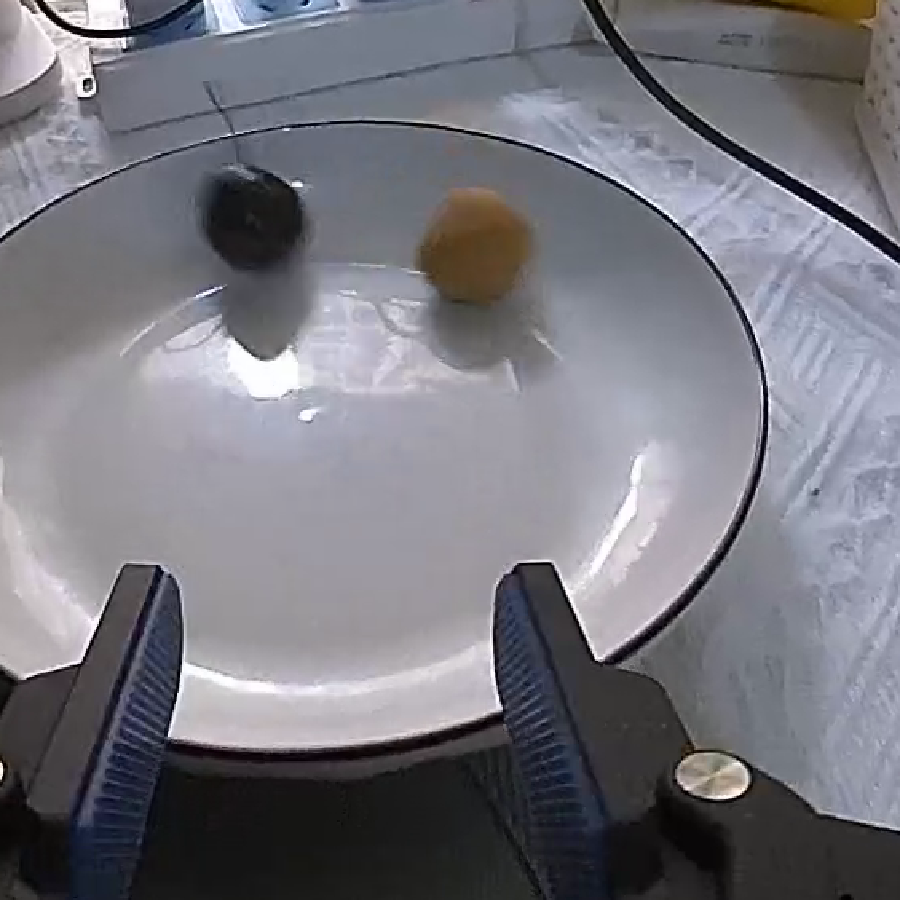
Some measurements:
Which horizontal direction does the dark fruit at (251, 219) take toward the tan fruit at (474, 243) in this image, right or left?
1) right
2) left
1
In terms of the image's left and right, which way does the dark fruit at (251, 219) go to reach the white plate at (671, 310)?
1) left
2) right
2
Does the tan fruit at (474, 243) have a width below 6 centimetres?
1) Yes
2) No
1
